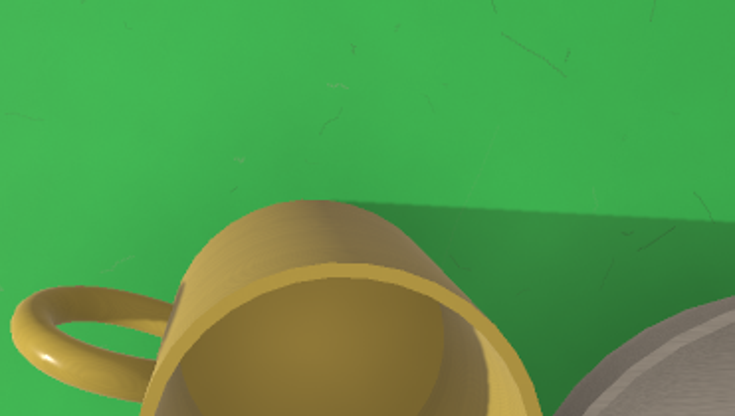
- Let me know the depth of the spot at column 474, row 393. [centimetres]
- The camera is 24.2 centimetres from the spot at column 474, row 393.
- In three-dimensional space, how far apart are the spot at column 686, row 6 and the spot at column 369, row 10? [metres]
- Looks like 0.089 metres.
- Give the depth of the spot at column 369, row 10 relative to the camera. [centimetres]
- I'd estimate 26.5 centimetres.
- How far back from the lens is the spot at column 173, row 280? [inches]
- That's 10.6 inches.
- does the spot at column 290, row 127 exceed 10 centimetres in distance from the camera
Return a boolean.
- True
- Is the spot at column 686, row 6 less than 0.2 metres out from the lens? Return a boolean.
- False
